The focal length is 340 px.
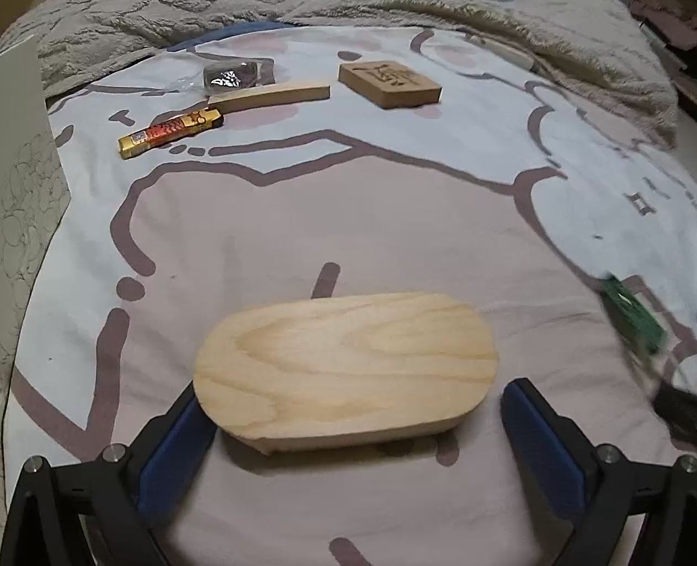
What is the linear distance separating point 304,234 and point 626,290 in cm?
16.7

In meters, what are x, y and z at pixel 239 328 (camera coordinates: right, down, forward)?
(-0.033, 0.014, 0.098)

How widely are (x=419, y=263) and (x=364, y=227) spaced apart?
3.1 centimetres

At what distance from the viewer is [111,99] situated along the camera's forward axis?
0.789 ft

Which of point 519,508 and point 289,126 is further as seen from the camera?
point 289,126

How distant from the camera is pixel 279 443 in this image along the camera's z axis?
0.270ft

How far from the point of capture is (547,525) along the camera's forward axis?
0.076m

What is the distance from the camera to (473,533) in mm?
78

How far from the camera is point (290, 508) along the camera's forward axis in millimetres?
83

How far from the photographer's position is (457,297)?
0.435 feet

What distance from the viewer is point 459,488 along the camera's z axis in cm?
8.8

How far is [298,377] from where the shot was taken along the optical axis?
0.295ft

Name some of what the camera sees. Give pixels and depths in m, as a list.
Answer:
- block (345, 359): 0.094 m

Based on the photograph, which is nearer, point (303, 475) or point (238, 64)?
point (303, 475)

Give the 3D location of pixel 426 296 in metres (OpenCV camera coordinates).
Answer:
(0.026, 0.004, 0.109)

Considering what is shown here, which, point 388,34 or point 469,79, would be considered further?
point 388,34

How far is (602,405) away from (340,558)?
0.373 feet

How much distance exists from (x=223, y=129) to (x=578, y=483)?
0.854 feet
